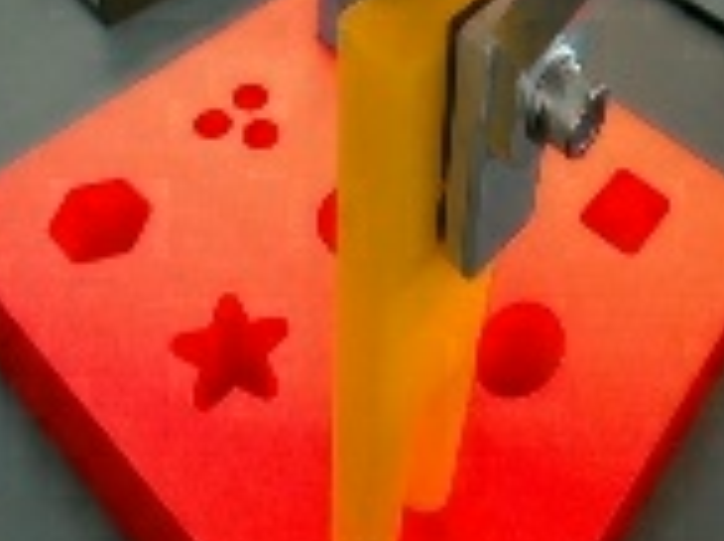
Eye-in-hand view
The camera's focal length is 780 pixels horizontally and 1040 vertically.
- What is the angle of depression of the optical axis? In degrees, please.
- 42°
